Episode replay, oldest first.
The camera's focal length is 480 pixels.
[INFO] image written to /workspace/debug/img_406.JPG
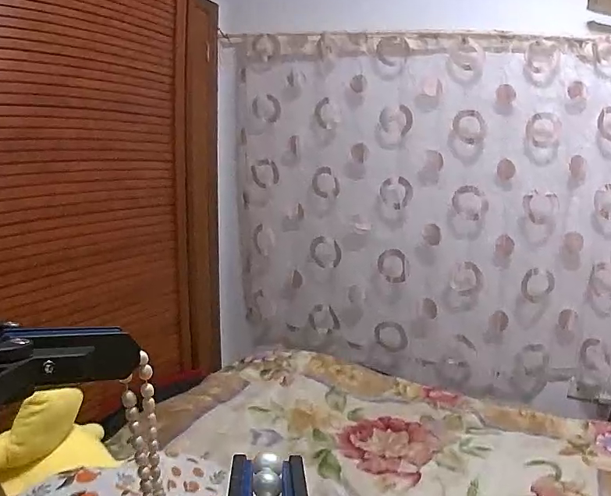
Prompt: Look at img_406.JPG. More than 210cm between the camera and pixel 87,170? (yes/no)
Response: no

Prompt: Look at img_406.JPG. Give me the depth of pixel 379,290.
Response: about 216.2cm

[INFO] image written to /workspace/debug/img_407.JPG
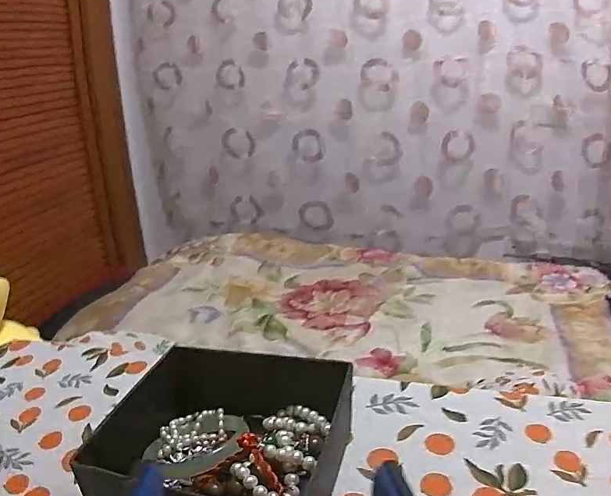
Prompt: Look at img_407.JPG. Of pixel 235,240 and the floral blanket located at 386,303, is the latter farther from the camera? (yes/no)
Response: no

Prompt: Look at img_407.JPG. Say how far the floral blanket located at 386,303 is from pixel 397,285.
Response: about 10.6cm

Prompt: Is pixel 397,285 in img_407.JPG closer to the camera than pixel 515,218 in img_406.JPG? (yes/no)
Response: yes

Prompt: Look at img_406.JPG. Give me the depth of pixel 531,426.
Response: about 116.6cm

